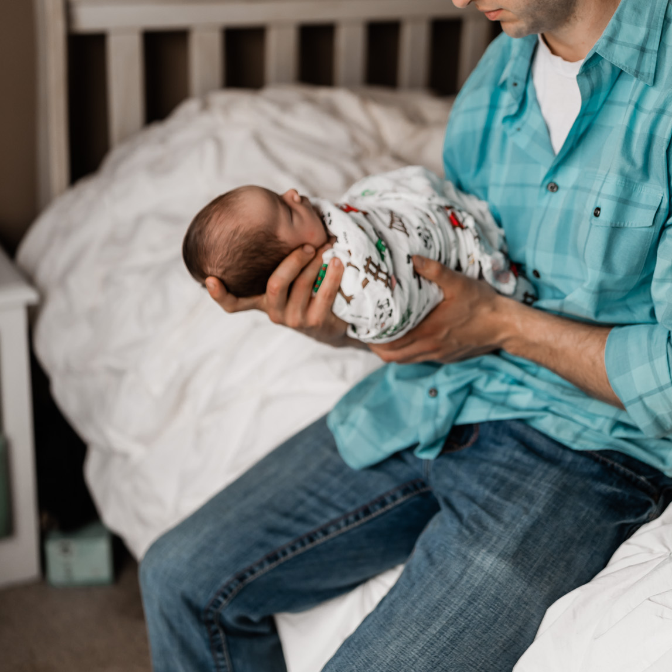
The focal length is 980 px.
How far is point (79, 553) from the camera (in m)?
1.92
